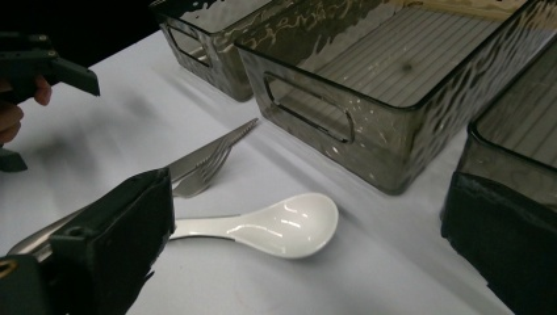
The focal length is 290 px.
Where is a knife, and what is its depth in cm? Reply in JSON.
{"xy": [180, 167], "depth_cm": 24.9}
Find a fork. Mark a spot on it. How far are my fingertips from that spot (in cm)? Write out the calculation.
Where the fingertips would meet: pixel (300, 179), depth ≈ 11.2 cm
Fork: pixel (193, 184), depth ≈ 23.4 cm
Forward = object depth - fingertip depth = 23.4 - 11.2 = 12.2 cm
Right of the fingertips ≈ -7.8 cm
Down from the fingertips ≈ 1.3 cm
Total distance = √(forward² + right² + down²) = √(12.2² + (-7.8)² + 1.3²) = 14.5 cm
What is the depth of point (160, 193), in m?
0.081
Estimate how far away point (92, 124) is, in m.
0.337
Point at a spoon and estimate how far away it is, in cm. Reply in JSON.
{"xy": [289, 229], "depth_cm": 18.1}
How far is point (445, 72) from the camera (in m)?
0.251
